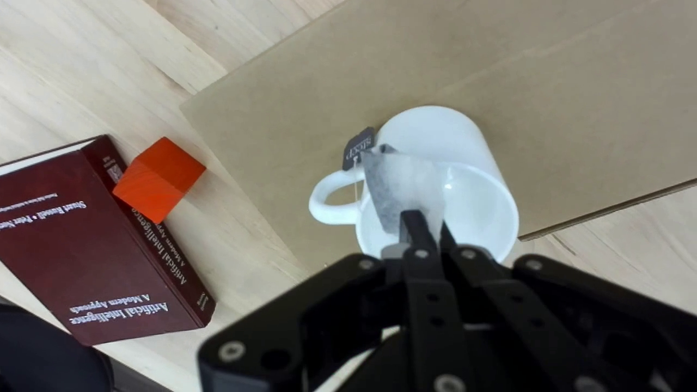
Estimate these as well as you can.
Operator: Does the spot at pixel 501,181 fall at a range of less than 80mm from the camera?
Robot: Nope.
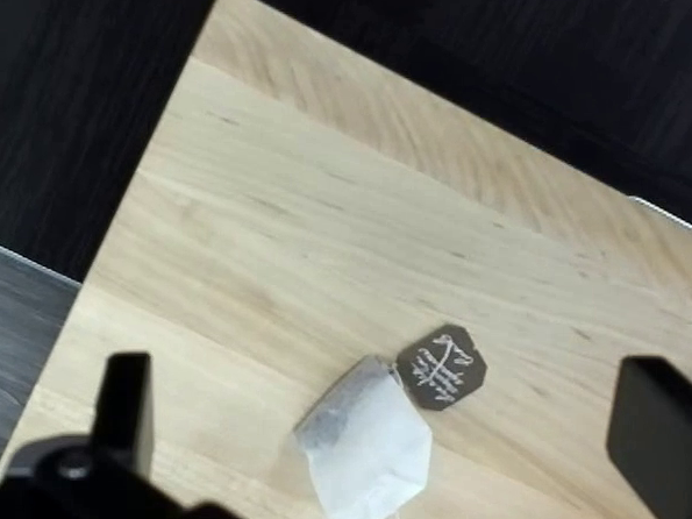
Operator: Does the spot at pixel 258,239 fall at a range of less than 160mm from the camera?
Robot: Nope.
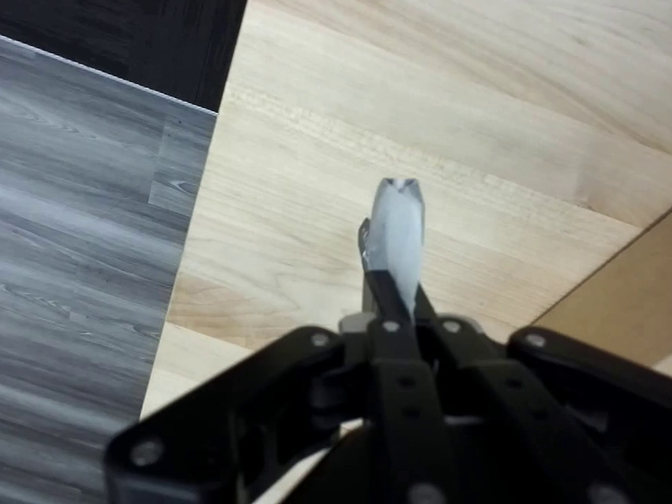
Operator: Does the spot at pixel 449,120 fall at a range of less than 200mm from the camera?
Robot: Nope.
